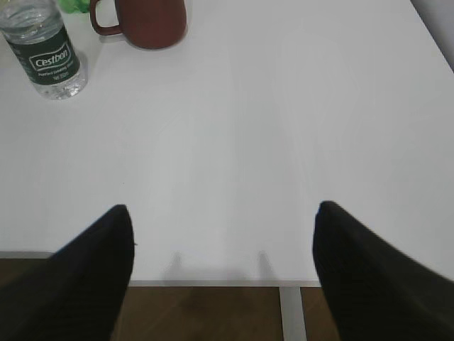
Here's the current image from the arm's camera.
- What movement along the gripper's own three axes takes its tips to the bottle @ 32,28? Reply in plain English.
- That's 0.181m to the left, 0.047m up and 0.266m forward.
